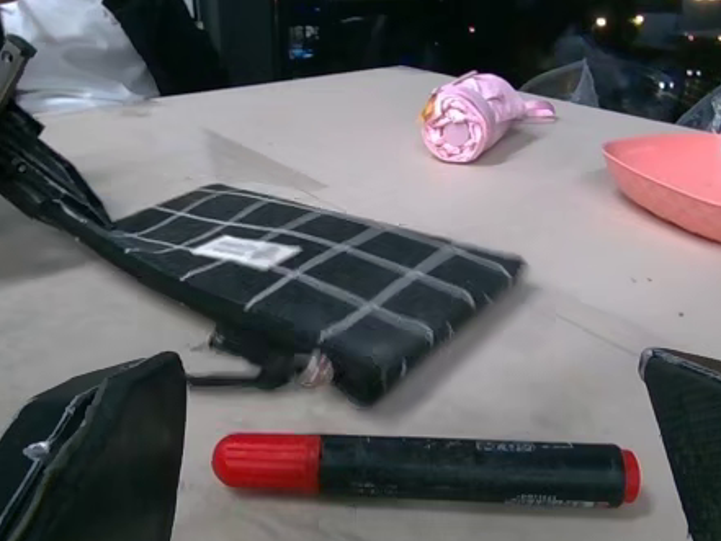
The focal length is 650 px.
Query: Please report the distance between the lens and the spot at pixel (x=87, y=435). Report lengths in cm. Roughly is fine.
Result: 7 cm from the camera.
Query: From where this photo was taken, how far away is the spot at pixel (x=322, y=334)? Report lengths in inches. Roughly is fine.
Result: Somewhere near 10 in.
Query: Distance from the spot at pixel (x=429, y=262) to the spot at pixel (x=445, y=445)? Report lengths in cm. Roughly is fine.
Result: Approximately 12 cm.
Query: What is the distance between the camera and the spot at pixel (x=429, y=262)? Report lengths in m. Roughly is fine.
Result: The depth is 0.30 m.
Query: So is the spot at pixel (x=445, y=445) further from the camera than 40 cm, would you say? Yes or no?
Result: no
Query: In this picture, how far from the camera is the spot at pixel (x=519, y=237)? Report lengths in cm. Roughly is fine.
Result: Estimated at 37 cm.
